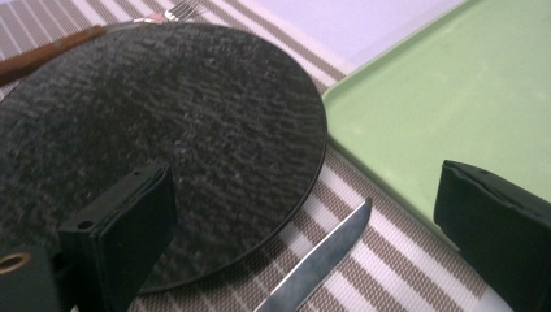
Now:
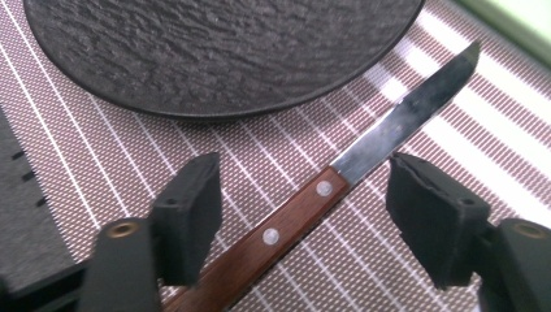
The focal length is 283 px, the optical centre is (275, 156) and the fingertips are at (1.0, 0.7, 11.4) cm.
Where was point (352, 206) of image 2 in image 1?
out of view
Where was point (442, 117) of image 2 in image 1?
[340, 272]
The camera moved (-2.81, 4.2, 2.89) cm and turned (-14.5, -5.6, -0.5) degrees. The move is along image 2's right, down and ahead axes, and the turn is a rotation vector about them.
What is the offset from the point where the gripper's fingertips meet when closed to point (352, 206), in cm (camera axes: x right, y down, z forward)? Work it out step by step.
In image 1: out of view, so can't triangulate
Depth by eye ≈ 12.2 cm
Right of the camera = (x - centre x) × depth / focal length = (352 - 275) × 12.2 / 283 = 3.3 cm
Down from the camera = (y - centre y) × depth / focal length = (206 - 156) × 12.2 / 283 = 2.2 cm
Offset = (right, down, depth) - fingertips = (3.3, 2.2, 12.2) - (1.0, 0.7, 11.4) = (2.3, 1.5, 0.8) cm
Between the fingers? maybe
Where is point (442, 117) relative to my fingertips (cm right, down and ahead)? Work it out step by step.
In image 1: (340, 272)
Lens distortion: small
Without the rotation = (340, 272) rotated by (14.5, 5.6, 0.5) degrees = (364, 197)
Shift in y = 197 - 117 = 80 px
Pixels from centre = 197 - 156 = 41 px
Depth = (focal length × move down - pixels from centre × move ahead) / shift = (283 × 4.2 - 41 × 2.89) / 80 = (1188.6 - 118.49) / 80 = 1070.11 / 80 = 13.4 cm
Right of the camera = (x - centre x) × depth / focal length = (442 - 275) × 13.4 / 283 = 7.9 cm
Down from the camera = (y - centre y) × depth / focal length = (117 - 156) × 13.4 / 283 = -1.8 cm
Offset = (right, down, depth) - fingertips = (7.9, -1.8, 13.4) - (1.0, 0.7, 11.4) = (6.9, -2.5, 2.0) cm
Between the fingers? no
